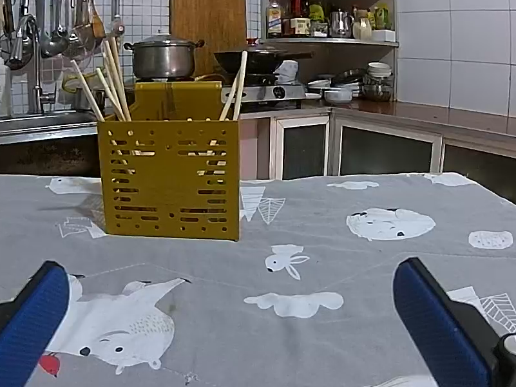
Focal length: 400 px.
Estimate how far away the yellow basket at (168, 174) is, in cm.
43.5
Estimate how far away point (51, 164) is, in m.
1.183
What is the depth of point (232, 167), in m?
0.409
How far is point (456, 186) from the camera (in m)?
0.562
